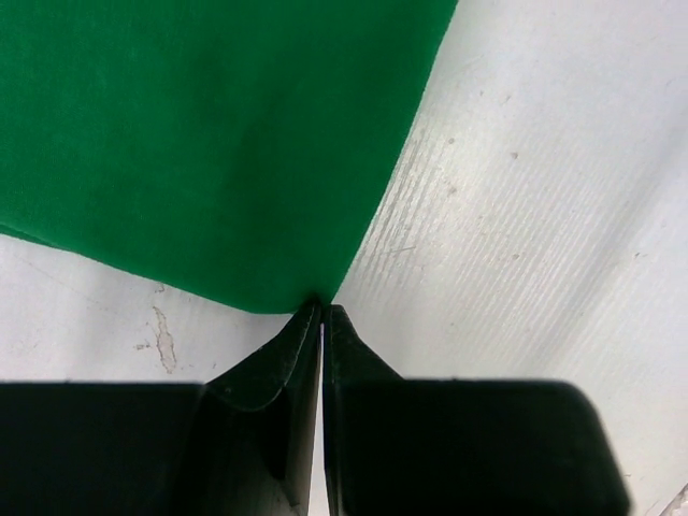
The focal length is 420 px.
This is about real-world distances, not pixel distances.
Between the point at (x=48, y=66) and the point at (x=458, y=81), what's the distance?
12.4 cm

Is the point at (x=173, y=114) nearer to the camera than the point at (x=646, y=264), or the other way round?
the point at (x=173, y=114)

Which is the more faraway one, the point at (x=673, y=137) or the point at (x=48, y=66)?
the point at (x=673, y=137)

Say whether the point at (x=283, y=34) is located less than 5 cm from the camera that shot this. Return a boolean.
false

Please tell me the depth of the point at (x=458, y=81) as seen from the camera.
13.7 cm

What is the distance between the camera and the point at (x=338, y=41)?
12.6 cm

